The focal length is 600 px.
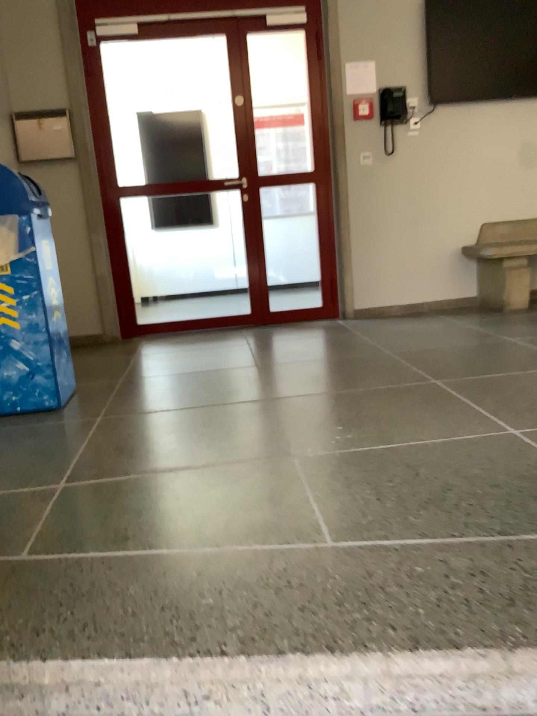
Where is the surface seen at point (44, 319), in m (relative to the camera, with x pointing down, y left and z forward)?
(-0.14, 0.99, 2.67)

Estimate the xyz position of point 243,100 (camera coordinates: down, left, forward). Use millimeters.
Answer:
(-1786, 171, 4309)

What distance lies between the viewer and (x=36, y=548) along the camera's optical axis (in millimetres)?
1470

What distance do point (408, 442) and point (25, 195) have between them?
1.89 meters

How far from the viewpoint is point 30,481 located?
188 centimetres

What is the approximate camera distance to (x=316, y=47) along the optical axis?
14.0 feet

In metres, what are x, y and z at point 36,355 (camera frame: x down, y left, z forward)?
(0.02, 1.01, 2.64)

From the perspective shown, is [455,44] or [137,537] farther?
[455,44]

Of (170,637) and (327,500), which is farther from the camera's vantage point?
(327,500)

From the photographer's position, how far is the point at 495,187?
4.51m

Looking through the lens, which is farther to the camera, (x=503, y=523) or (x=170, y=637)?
(x=503, y=523)

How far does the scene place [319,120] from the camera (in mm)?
4363

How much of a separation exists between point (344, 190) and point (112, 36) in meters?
1.93

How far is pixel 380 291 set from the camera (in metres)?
4.57

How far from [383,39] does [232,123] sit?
3.98 feet

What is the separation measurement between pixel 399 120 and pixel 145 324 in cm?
238

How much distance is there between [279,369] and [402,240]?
78.8 inches

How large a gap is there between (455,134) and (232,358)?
2486mm

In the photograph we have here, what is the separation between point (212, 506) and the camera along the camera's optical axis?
161 cm

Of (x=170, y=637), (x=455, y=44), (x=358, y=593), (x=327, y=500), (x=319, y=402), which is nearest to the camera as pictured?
(x=170, y=637)

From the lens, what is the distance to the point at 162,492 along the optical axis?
1726 millimetres

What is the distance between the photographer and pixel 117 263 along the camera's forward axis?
14.3ft

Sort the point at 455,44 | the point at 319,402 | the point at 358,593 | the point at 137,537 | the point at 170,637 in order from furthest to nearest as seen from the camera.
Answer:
the point at 455,44
the point at 319,402
the point at 137,537
the point at 358,593
the point at 170,637
